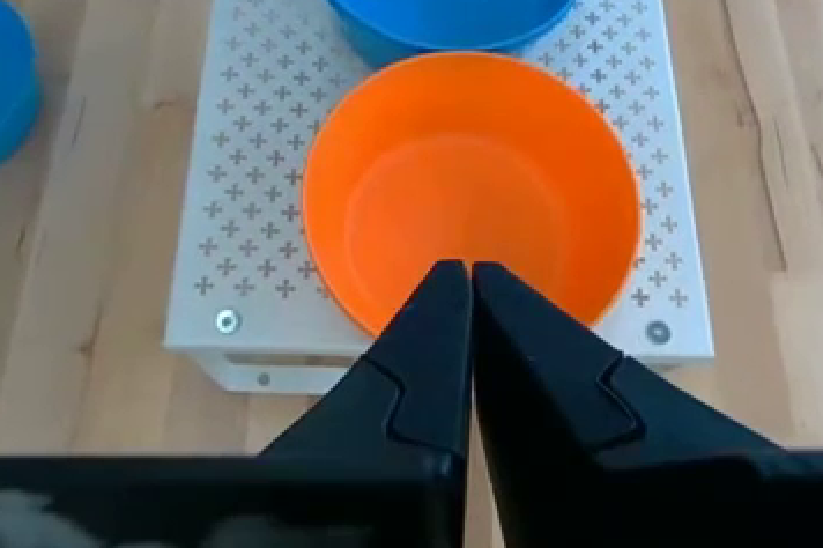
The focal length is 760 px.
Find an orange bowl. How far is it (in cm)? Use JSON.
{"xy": [468, 167], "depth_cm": 29.5}
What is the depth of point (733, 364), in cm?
43.7
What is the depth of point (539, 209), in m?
0.29
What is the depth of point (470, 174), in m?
0.29
